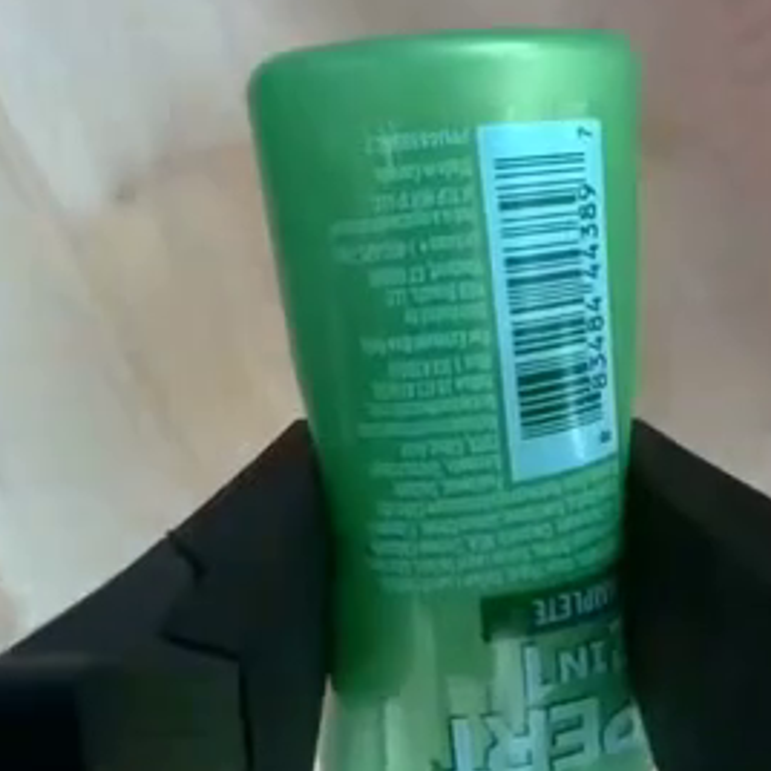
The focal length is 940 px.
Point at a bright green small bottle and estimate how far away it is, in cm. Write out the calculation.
Position in the image: (444, 257)
Edge pixels: (311, 435), (628, 430)
Span in the image = sqrt((628 - 311)^2 + (435 - 430)^2) = 317 px
Real span ≈ 3.0 cm
Depth = focal length * real span / span in the image = 940 * 3.0 / 317 = 8.9 cm
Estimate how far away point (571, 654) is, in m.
0.087
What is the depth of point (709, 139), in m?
0.157
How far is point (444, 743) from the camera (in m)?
0.086
